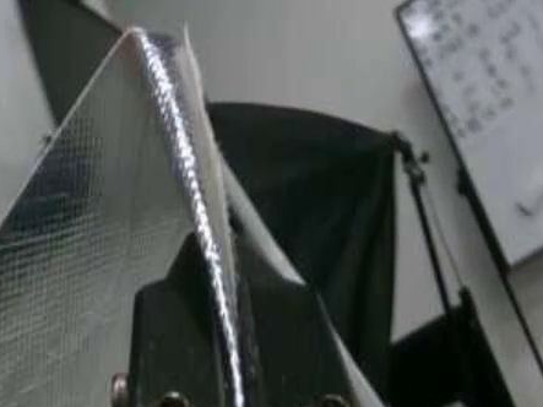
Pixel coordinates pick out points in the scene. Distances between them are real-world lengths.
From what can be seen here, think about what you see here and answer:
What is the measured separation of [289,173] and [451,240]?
1534mm

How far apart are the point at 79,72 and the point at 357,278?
65.1 cm

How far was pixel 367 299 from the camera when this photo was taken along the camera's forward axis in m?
1.28

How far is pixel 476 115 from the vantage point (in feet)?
7.92

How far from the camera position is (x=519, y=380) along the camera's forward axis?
2.65m

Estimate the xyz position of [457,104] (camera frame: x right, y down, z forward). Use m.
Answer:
(0.687, -0.274, 2.428)

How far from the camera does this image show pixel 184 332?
0.358 feet

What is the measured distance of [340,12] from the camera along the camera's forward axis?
280.2cm

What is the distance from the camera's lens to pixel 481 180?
2411 millimetres

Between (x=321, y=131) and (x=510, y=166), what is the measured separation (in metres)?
1.24

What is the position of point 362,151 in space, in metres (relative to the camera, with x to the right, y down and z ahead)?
(0.194, -0.084, 1.387)

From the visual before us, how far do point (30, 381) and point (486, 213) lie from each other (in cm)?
240.3

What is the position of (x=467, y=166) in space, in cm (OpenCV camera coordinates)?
(72.3, -9.9, 242.2)

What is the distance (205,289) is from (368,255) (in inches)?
47.98

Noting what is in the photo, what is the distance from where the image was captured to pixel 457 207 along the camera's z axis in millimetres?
2681

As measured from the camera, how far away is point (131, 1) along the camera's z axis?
301.2 centimetres

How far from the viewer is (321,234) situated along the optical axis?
130.6 cm
